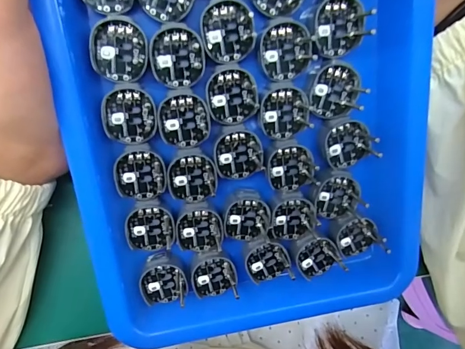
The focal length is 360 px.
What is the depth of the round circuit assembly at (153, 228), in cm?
19.0
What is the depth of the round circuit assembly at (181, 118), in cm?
17.8
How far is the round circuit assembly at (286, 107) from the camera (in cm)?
18.5
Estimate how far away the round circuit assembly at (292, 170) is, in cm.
19.4
